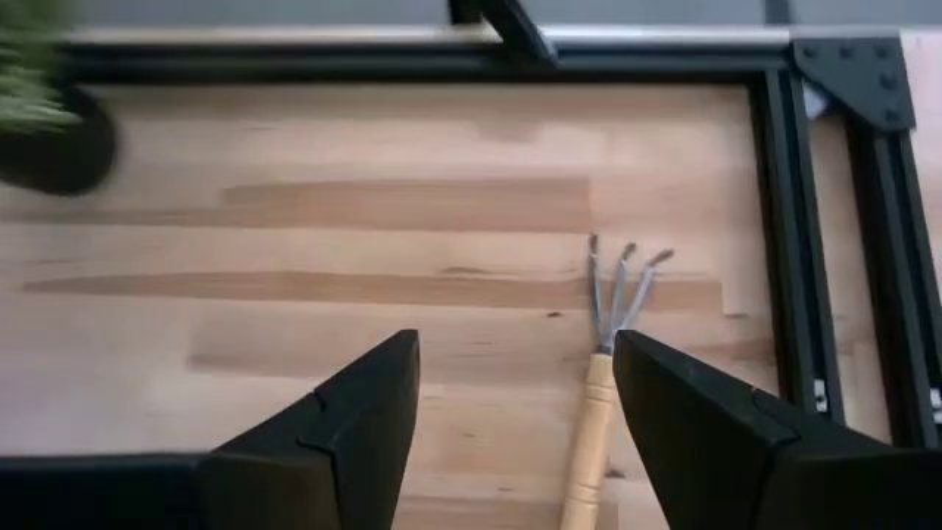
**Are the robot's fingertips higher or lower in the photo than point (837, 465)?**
Higher.

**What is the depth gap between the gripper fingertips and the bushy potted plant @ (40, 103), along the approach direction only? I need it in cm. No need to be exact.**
About 10 centimetres.

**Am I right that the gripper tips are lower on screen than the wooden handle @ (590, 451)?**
No.

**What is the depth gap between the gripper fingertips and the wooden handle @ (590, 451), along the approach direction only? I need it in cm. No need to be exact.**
About 11 centimetres.

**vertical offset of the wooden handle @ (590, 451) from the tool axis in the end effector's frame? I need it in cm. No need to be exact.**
Down: 13 centimetres.

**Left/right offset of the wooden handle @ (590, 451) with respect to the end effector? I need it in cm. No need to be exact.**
Right: 5 centimetres.

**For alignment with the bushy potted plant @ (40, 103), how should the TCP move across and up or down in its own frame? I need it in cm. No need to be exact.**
Left: 19 centimetres, then up: 5 centimetres.

